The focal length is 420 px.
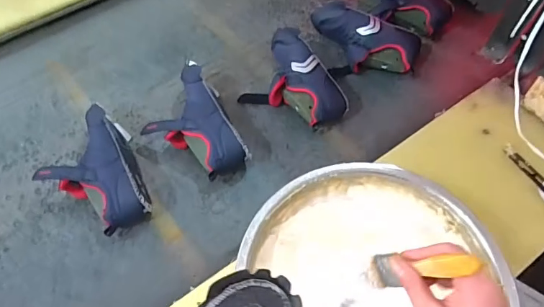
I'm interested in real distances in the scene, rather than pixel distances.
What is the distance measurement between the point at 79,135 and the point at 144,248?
28.6cm

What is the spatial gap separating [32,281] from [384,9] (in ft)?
2.89

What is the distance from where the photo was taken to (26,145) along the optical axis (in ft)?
2.68

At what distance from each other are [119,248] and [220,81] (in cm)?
41.0

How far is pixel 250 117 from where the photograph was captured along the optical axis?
2.782 ft

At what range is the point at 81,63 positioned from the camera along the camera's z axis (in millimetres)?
943

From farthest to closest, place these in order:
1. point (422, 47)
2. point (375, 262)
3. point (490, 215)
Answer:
point (422, 47) → point (490, 215) → point (375, 262)

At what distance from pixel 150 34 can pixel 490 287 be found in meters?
0.85

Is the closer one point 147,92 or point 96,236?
point 96,236

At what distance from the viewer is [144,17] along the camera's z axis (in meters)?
0.99

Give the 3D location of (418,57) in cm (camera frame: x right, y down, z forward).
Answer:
(32.1, -21.1, 92.5)

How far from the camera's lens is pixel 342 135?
0.83 metres

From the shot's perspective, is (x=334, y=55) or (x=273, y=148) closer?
(x=273, y=148)

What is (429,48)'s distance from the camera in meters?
0.94

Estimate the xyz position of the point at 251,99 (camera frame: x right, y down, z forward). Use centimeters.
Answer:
(-4.2, -11.1, 86.3)

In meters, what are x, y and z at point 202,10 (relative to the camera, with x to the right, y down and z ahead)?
(-0.165, -0.340, 1.004)

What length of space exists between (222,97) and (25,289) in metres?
0.49

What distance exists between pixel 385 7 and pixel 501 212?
52.3 cm

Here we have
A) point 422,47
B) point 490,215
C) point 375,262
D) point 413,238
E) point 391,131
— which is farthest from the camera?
point 422,47

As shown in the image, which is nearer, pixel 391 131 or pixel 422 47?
pixel 391 131

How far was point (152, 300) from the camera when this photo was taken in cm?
66.3

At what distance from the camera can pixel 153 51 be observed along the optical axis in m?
0.94

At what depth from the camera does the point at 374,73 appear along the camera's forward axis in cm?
92.1
